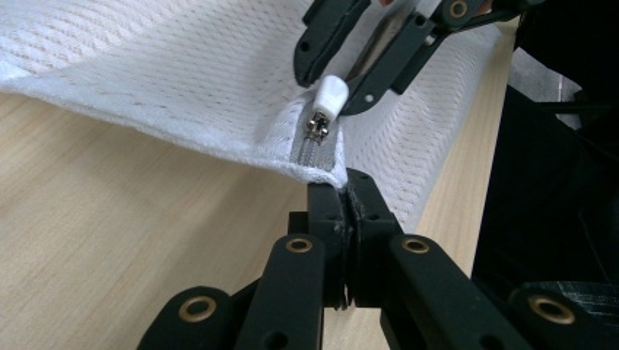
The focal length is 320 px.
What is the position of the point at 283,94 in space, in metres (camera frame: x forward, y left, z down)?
(0.172, 0.014, -0.044)

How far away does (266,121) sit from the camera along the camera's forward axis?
0.161 meters

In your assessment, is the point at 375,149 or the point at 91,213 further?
the point at 375,149

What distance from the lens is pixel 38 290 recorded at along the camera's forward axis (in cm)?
11.1

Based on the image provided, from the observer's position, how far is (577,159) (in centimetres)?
32.6

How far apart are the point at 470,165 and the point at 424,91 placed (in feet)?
0.195

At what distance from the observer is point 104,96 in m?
0.136

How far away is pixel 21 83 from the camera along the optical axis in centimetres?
13.2

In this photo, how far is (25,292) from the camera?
110 millimetres

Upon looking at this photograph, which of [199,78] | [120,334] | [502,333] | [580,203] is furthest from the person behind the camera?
[580,203]

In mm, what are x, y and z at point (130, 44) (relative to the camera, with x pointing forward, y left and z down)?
(160, 91, -67)

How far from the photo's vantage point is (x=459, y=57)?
0.241 metres

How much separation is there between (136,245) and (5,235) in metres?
0.043

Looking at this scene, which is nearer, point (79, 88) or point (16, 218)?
point (16, 218)

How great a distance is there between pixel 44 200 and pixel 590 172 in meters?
0.431

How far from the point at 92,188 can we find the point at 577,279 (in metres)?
0.349

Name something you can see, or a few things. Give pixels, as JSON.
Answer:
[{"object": "grey zipper", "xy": [317, 150]}]

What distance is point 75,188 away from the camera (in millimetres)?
127
